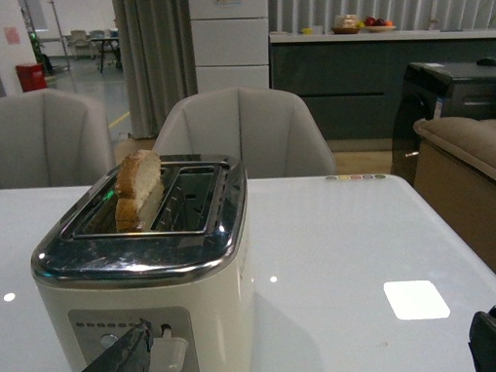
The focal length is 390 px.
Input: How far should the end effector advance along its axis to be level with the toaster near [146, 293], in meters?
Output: 0.125 m
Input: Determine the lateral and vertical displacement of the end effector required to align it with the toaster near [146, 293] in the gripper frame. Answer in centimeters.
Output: 8.5 cm left, 8.8 cm down
